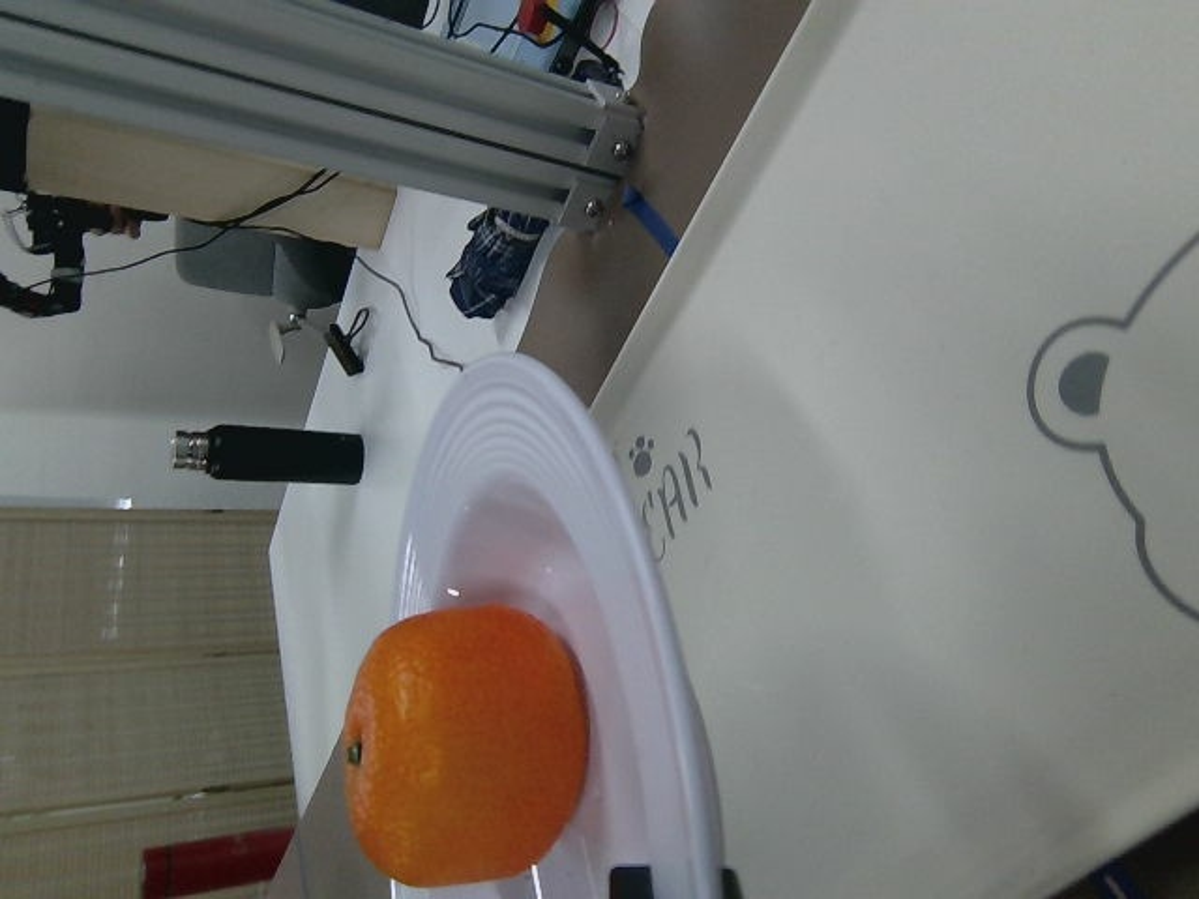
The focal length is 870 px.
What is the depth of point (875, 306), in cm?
29.6
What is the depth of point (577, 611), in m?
0.206
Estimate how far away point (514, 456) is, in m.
0.199
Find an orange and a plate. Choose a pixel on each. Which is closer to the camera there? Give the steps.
Orange: pixel (463, 738), depth ≈ 19.2 cm
Plate: pixel (518, 519), depth ≈ 21.4 cm
Depths: 19.2 < 21.4
Closer to the camera: orange
